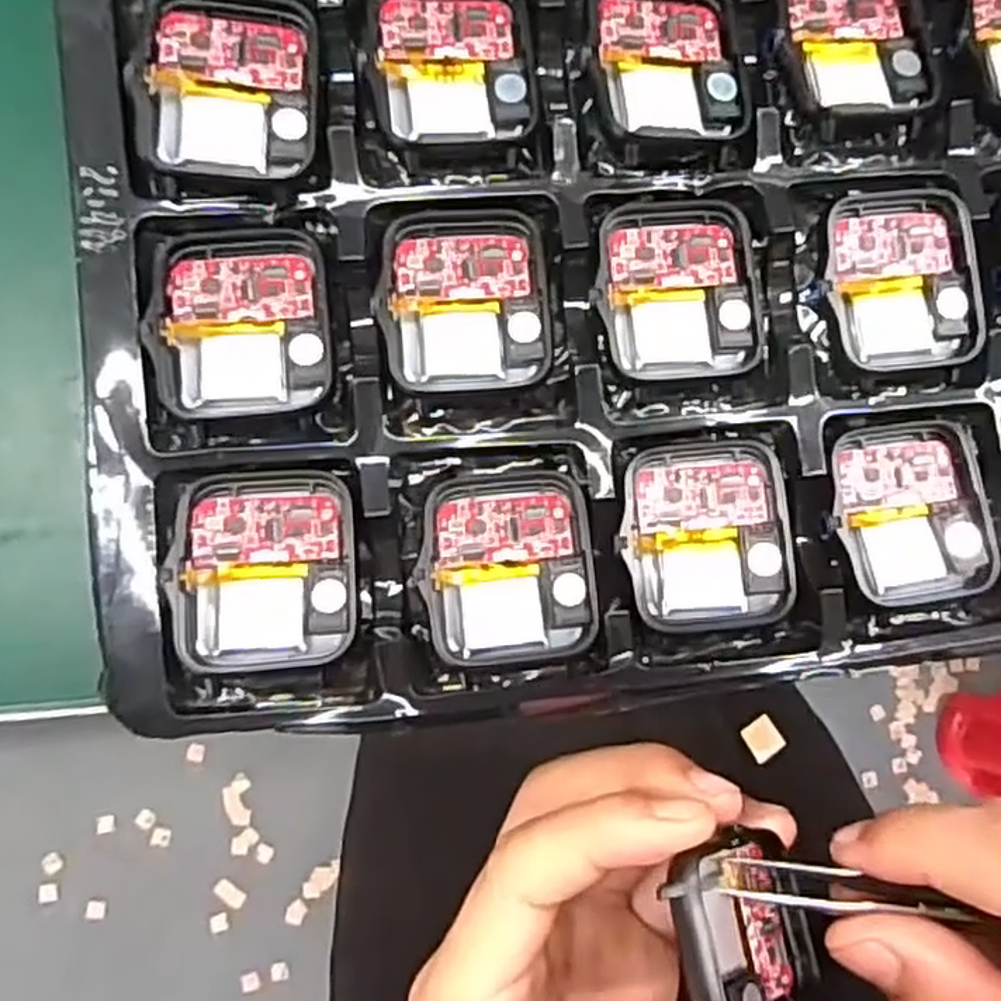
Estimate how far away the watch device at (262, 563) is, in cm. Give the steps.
Endpoints: (262, 481), (262, 671)
Real span ≈ 4.1 cm
Span in the image = 671 − 481 = 190 px
Focal length ≈ 920 px
Depth = focal length × real span / span in the image = 920 × 4.1 / 190 = 19.9 cm
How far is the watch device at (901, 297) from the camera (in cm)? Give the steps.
Endpoints: (901, 197), (901, 374)
Real span ≈ 4.2 cm
Span in the image = 374 − 197 = 177 px
Depth = focal length × real span / span in the image = 920 × 4.2 / 177 = 21.8 cm
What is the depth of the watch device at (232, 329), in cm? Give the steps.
Endpoints: (243, 240), (243, 417)
Real span ≈ 3.9 cm
Span in the image = 417 − 240 = 177 px
Depth = focal length × real span / span in the image = 920 × 3.9 / 177 = 20.3 cm
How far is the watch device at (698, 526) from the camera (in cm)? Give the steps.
Endpoints: (706, 443), (706, 632)
Real span ≈ 4.3 cm
Span in the image = 632 − 443 = 189 px
Depth = focal length × real span / span in the image = 920 × 4.3 / 189 = 20.9 cm
